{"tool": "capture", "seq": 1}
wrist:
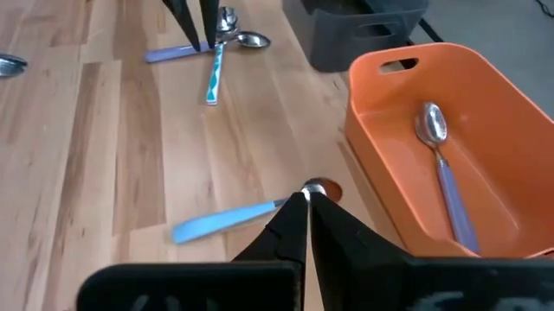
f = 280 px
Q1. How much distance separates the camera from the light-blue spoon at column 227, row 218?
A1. 24 centimetres

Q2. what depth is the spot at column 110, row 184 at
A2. 26 centimetres

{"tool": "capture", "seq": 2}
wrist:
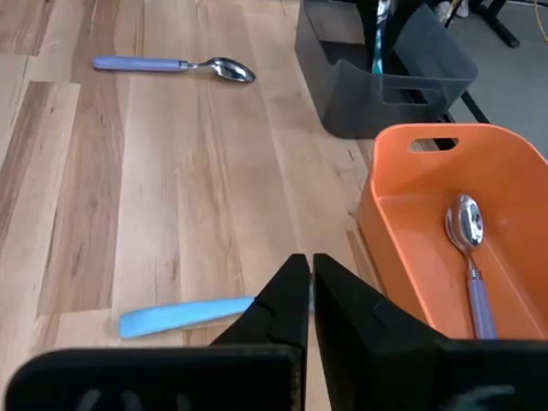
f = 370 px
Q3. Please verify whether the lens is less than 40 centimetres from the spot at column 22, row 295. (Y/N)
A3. Y

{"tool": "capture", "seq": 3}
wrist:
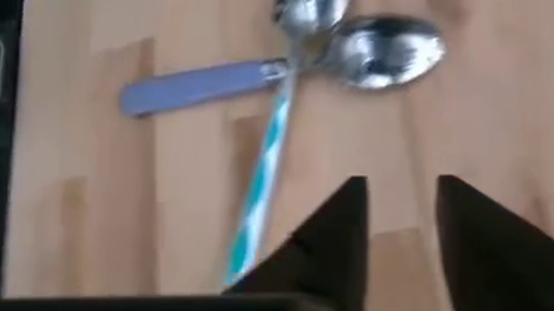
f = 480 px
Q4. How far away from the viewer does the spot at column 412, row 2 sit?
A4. 21 centimetres

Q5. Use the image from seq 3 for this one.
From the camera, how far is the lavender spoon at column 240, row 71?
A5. 23 centimetres

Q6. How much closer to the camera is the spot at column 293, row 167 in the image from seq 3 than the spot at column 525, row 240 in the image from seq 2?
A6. 8 centimetres

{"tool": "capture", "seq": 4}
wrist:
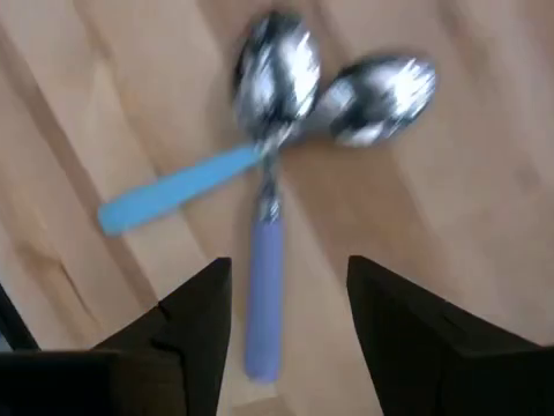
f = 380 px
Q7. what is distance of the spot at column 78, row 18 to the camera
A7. 16 centimetres

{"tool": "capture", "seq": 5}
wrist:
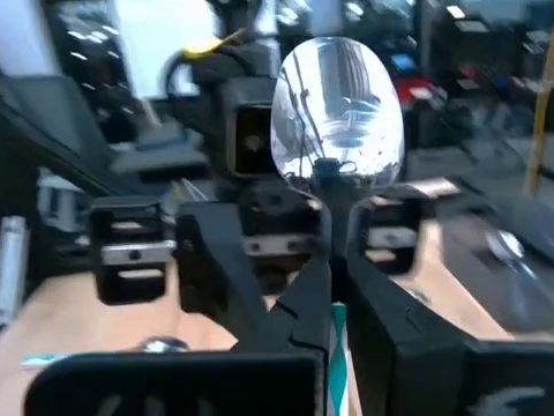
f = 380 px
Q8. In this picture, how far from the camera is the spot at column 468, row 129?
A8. 340 centimetres

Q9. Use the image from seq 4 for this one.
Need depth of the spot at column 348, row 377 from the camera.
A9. 17 centimetres

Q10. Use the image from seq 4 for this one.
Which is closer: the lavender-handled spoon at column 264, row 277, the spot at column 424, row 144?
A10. the spot at column 424, row 144

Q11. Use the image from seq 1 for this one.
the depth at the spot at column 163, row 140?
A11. 29 centimetres

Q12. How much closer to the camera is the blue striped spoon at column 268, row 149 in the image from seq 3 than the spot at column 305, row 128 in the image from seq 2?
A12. 16 centimetres

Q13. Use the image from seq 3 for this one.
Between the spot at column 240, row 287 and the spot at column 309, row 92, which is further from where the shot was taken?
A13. the spot at column 309, row 92

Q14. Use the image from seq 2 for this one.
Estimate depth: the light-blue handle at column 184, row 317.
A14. 23 centimetres

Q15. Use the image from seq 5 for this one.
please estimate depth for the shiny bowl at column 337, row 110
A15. 11 centimetres

